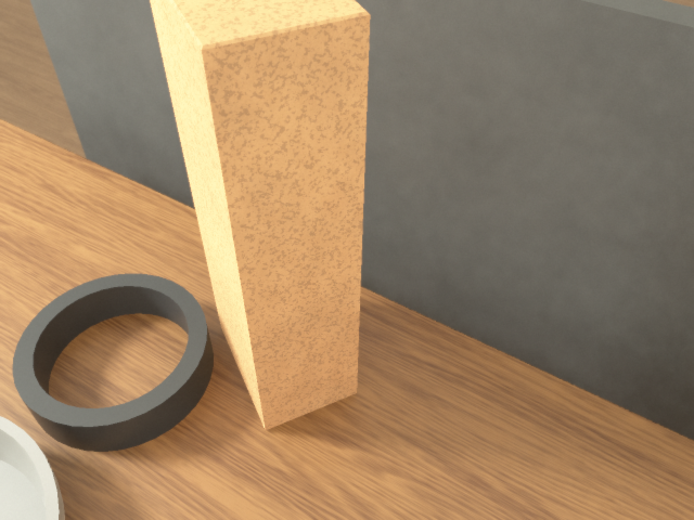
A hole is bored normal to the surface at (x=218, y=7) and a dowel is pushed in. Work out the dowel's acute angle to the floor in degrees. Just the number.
90
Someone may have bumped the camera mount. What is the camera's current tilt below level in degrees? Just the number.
46
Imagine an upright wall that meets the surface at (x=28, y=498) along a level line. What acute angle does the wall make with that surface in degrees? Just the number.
90
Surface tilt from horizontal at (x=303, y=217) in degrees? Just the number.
90
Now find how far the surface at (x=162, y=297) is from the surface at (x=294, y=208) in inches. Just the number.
6
